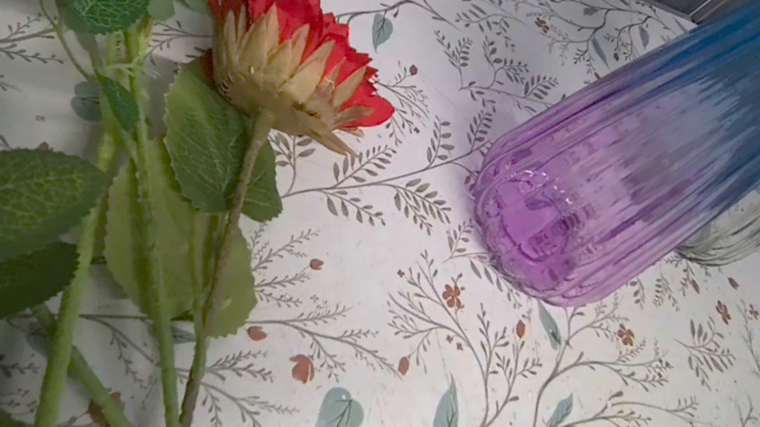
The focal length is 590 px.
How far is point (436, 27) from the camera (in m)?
0.412
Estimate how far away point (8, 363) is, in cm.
19.9
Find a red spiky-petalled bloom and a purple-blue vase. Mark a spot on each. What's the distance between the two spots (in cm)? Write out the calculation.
Red spiky-petalled bloom: pixel (285, 66), depth ≈ 24.5 cm
Purple-blue vase: pixel (690, 154), depth ≈ 25.8 cm
Difference across the image ≈ 17.7 cm
Depth difference = 25.8 − 24.5 = 1.3 cm
Total distance = √(difference across the image² + depth difference²) = √(17.7² + 1.3²) = 17.7 cm
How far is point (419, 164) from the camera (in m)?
0.345
